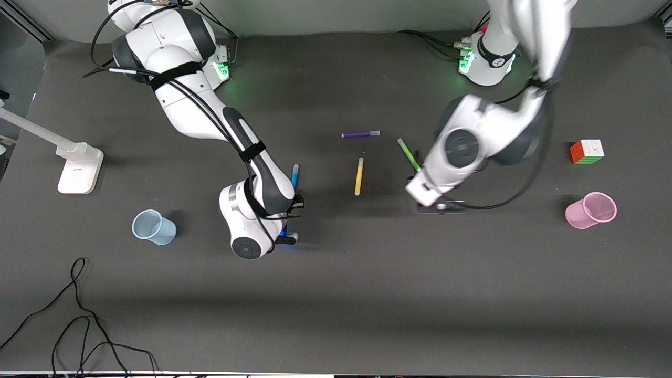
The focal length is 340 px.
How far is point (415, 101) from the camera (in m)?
1.217
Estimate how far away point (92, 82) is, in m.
1.314
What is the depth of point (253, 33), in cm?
134.8
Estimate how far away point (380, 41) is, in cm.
130.3
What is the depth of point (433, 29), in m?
1.320
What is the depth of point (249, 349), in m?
0.958
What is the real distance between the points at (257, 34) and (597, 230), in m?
1.351
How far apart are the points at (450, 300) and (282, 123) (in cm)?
78.8
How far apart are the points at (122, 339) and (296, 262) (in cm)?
53.8
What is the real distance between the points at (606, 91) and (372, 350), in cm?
117.9
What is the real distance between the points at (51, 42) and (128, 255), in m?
0.965
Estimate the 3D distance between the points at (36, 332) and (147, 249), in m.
0.381
